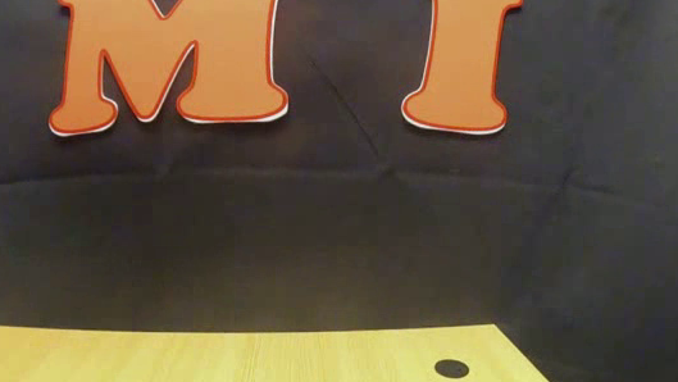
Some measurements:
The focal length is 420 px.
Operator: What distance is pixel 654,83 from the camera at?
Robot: 516 millimetres
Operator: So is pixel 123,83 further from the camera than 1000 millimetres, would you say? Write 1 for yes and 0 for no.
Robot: 0
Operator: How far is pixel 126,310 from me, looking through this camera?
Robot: 527 millimetres
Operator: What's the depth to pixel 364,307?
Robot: 555 millimetres
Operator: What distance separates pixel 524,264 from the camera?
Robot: 559 millimetres
